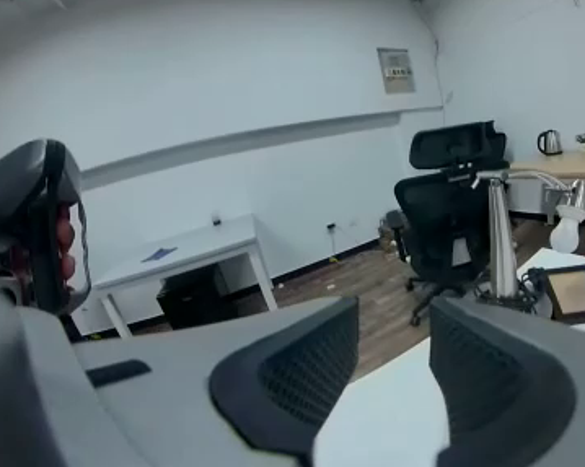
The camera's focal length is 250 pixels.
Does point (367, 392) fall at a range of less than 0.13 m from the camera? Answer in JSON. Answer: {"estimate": false}
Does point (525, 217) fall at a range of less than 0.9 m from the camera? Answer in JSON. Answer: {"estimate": false}
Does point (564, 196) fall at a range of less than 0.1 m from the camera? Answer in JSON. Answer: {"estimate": false}
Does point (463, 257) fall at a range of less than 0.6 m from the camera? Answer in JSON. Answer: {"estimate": false}
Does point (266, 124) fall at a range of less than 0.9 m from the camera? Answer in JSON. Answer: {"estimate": false}
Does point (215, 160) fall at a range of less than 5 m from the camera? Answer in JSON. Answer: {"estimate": true}
